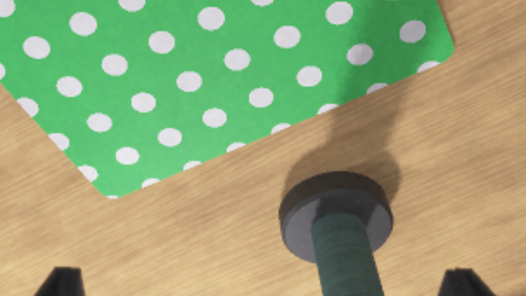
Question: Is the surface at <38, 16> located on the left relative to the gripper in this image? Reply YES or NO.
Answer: YES.

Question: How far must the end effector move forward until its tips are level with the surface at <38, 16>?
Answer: The surface at <38, 16> is 29.5 cm ahead.

